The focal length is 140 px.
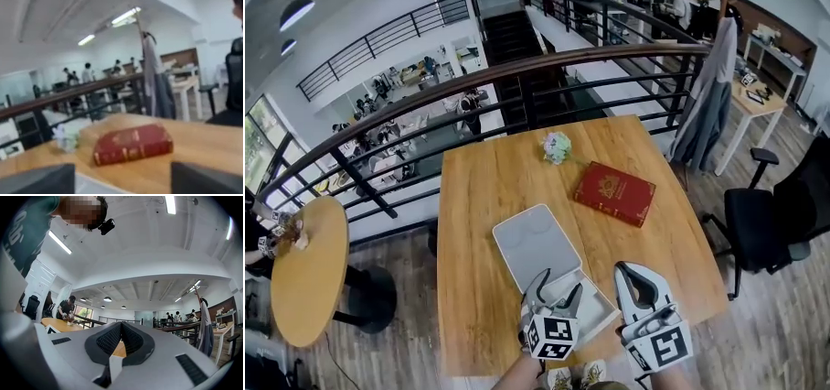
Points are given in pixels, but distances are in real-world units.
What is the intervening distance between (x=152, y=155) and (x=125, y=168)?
0.097 m

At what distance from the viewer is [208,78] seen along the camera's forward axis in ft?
13.539

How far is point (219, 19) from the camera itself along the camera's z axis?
3.423m

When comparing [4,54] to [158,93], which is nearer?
[158,93]

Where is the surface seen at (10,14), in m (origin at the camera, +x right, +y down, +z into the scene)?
(-3.202, -2.380, 3.139)

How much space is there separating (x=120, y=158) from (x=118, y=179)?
3.05 inches

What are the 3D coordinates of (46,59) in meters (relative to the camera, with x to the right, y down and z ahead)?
(-3.234, -1.606, 5.613)

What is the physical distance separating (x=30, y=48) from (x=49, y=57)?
34.94 inches

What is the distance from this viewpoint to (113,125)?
0.820 meters

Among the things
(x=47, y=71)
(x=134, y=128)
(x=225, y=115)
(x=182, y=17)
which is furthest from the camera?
(x=47, y=71)

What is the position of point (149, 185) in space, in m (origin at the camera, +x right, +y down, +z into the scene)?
(0.073, 0.235, 0.336)

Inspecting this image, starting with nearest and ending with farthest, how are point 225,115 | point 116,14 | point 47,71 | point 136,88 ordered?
point 225,115
point 136,88
point 116,14
point 47,71

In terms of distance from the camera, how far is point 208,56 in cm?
397.8

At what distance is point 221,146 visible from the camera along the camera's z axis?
40.9 centimetres

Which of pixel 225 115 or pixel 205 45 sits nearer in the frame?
pixel 225 115

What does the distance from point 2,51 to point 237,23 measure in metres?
7.988

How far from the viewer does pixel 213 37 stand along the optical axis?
3.739m

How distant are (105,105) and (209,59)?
4.116 m

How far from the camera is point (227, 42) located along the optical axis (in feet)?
11.592

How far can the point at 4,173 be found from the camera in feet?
1.532

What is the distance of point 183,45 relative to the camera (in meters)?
4.586

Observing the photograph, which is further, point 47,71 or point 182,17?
point 47,71

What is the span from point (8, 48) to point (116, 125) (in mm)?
6045
